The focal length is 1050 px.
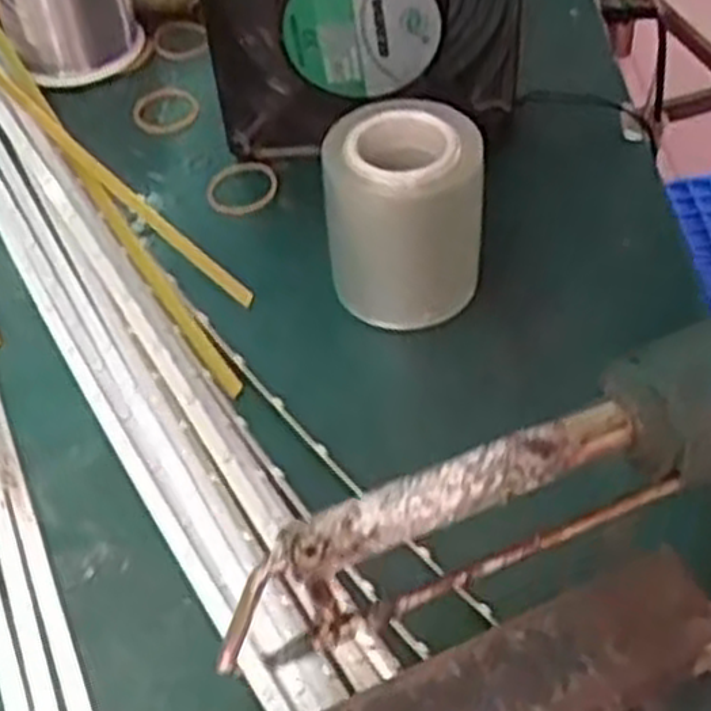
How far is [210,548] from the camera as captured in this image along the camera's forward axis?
1.054ft

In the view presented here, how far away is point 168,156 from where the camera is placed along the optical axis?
458 millimetres

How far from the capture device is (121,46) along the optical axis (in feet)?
1.690

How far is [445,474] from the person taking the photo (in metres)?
0.238

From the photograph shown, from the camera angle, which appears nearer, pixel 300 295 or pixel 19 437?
pixel 19 437

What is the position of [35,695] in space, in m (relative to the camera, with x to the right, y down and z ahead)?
(-0.090, 0.096, 0.293)

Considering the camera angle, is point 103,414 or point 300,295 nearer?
point 103,414

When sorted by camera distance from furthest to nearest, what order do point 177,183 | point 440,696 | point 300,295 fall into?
1. point 177,183
2. point 300,295
3. point 440,696

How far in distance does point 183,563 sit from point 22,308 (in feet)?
0.445

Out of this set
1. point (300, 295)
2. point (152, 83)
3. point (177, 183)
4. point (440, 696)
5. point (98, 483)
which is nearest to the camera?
point (440, 696)

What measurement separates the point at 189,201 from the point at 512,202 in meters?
0.130

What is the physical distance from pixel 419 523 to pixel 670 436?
6.0 centimetres

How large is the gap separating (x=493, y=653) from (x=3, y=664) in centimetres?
14.1

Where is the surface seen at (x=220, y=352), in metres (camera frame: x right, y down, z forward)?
(-0.048, -0.001, 0.371)

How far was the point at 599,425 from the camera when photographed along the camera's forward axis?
9.48 inches

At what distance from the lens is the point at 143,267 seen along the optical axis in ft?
1.329

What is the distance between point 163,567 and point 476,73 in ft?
0.781

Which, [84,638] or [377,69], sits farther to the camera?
[377,69]

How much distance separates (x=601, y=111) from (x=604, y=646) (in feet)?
0.830

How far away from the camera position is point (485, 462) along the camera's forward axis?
23.8cm

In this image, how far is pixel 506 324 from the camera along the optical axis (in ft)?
1.296

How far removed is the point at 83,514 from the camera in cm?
33.3

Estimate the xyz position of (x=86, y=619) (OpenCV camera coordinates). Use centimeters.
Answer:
(-8.0, 7.8, 30.9)
